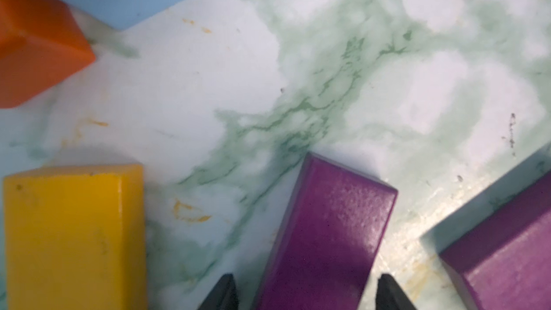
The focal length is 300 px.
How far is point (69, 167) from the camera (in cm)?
8.9
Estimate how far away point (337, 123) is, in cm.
10.3
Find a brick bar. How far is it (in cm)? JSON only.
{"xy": [322, 240], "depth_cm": 8.9}
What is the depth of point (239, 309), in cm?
10.0
